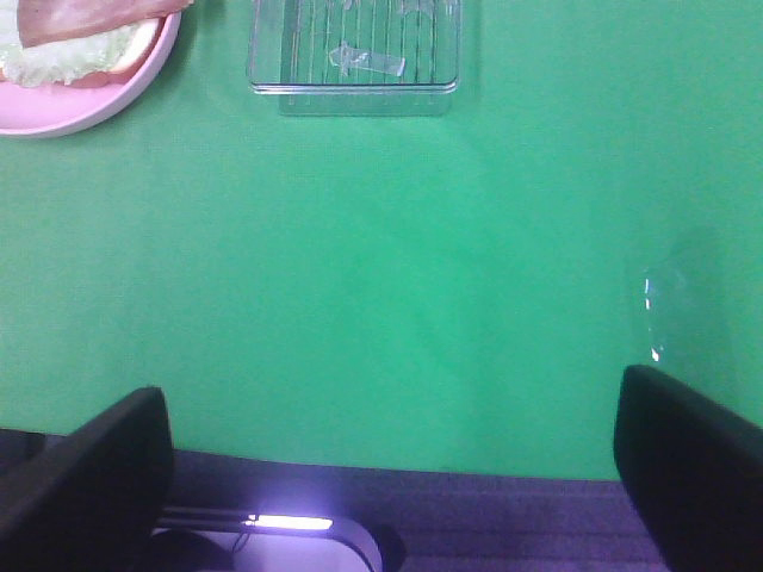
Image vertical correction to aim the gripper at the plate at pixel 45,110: Up.
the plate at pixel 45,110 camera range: 40.1 cm.
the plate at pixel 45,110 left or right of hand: Left.
